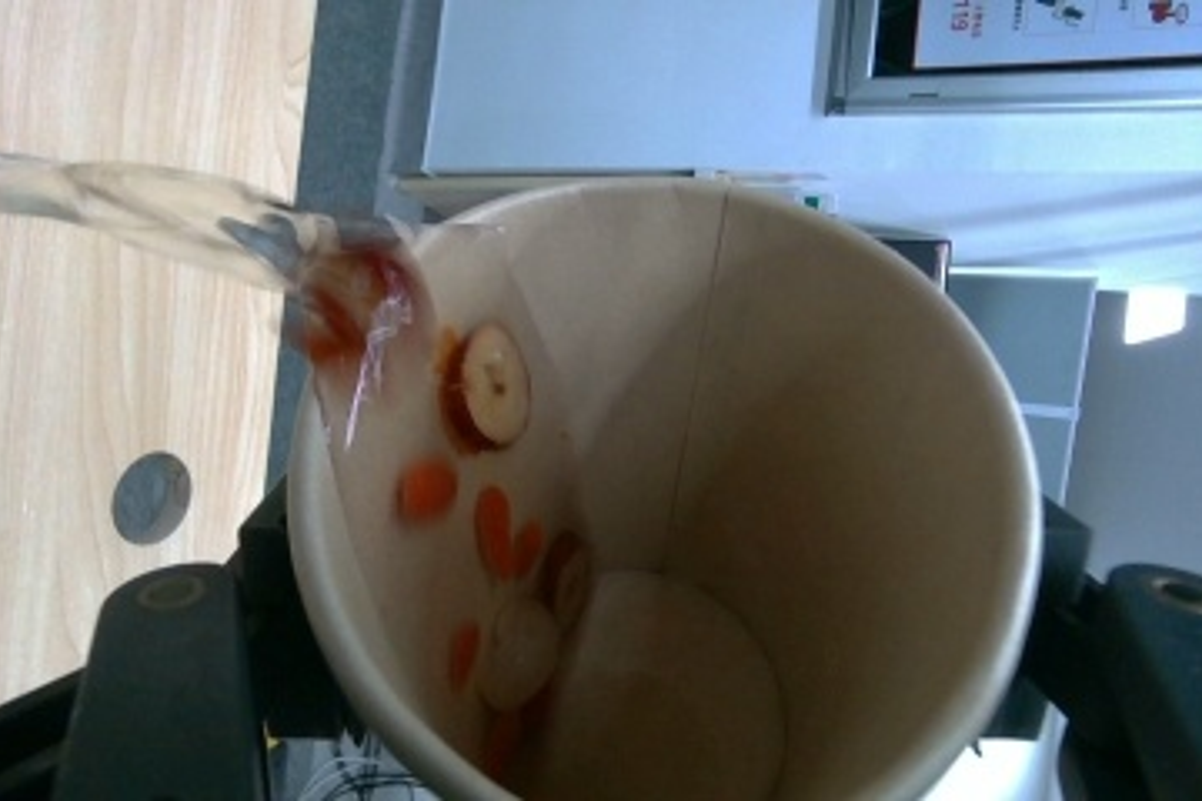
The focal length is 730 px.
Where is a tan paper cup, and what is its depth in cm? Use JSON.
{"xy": [772, 448], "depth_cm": 11.7}
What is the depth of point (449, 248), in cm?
9.0
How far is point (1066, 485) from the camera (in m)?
1.84
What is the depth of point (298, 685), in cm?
7.6
